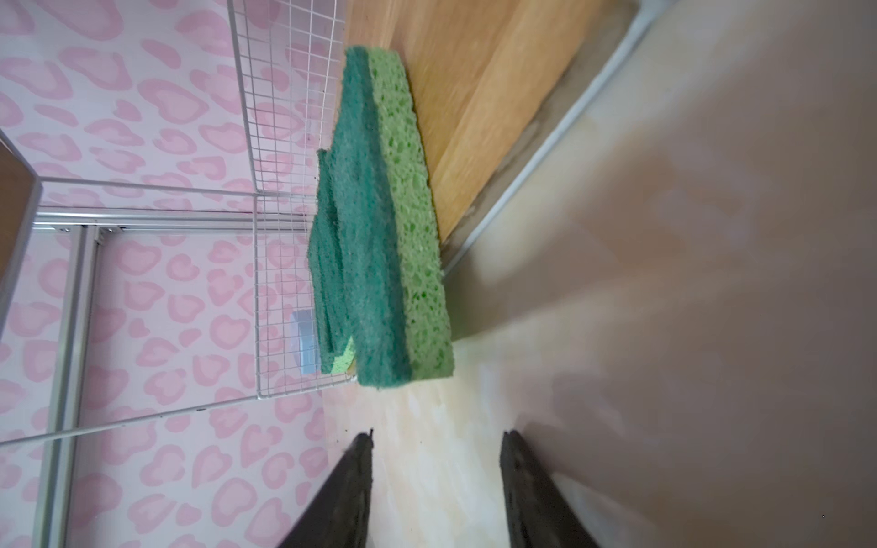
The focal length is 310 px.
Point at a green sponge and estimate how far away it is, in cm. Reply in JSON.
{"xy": [382, 303], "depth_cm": 9.5}
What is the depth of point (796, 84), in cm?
4.2
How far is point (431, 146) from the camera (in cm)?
10.9
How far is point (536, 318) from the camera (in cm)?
8.7
